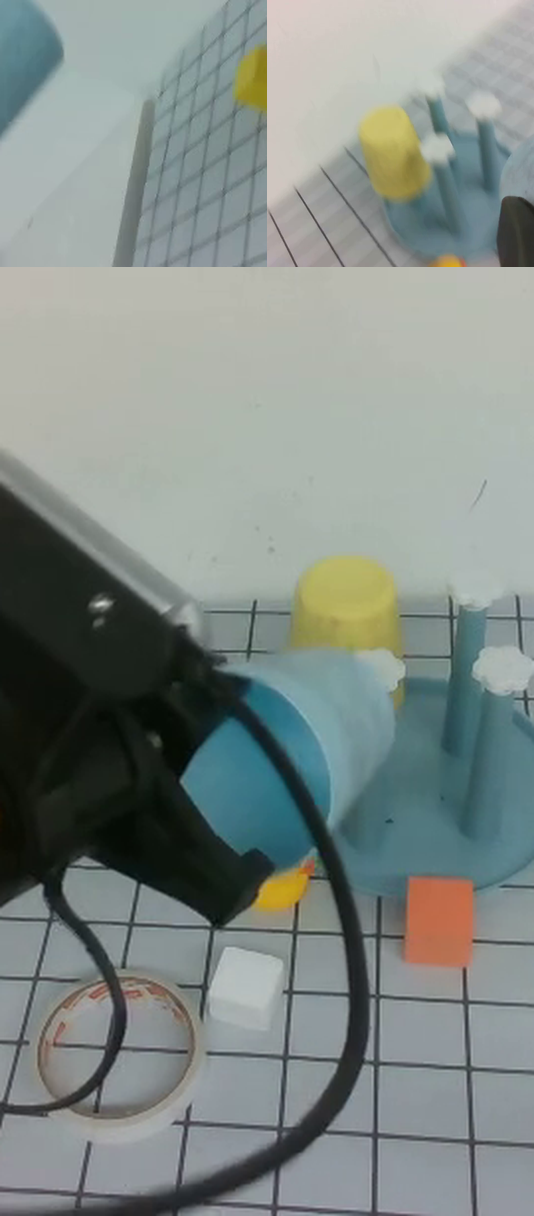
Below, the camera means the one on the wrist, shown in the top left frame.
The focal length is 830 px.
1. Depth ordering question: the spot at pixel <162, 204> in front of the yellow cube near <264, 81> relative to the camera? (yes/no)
No
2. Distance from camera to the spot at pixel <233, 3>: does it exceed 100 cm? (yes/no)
No
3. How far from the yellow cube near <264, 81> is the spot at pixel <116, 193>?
I'd say 34.5 cm.
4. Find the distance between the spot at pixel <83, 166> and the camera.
It's 104.2 cm away.
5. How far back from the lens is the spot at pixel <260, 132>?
That's 60.8 cm.
